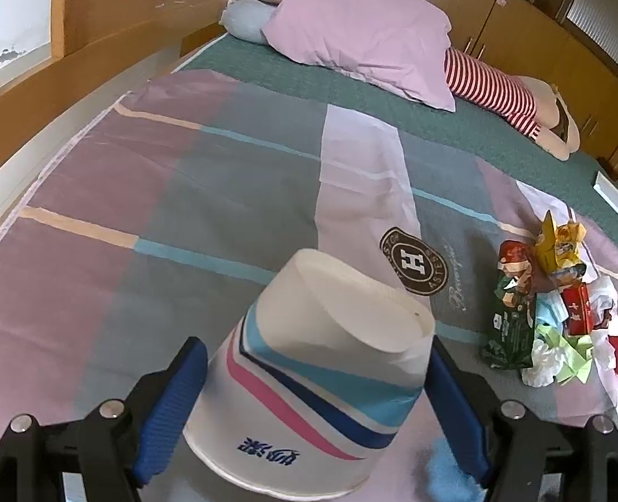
For this image, determine the depth of the striped soft toy at (498, 89).
A: 1442 millimeters
B: 881 millimeters
-> B
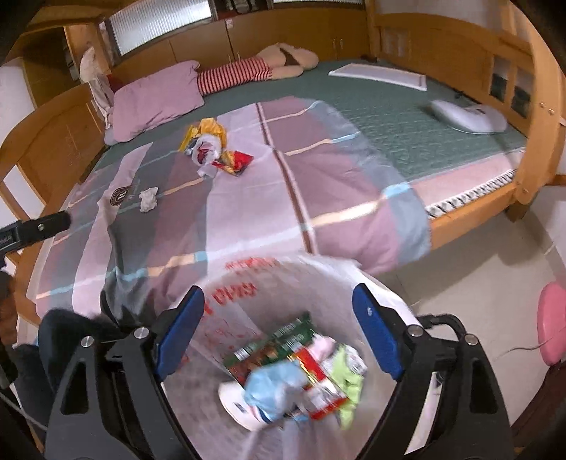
For this image, determine the depth of the white trash bag at (247, 297).
A: 253 millimeters
B: 39 millimeters
C: 73 millimeters
D: 136 millimeters
-> A
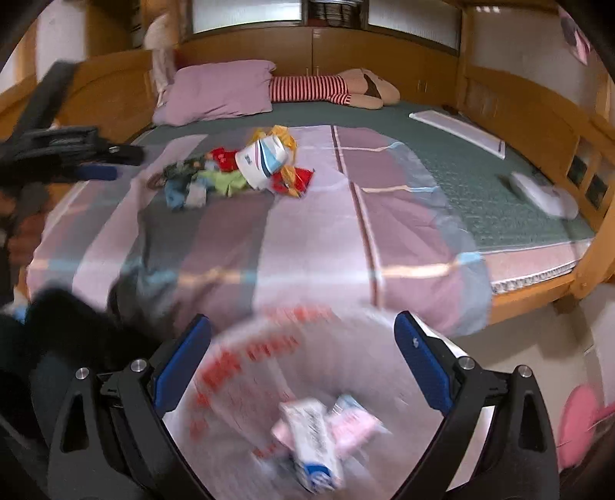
For this image, determine the depth of the striped plush toy at (331, 90).
A: 1960 millimeters
B: 989 millimeters
C: 1393 millimeters
D: 2759 millimeters
-> B
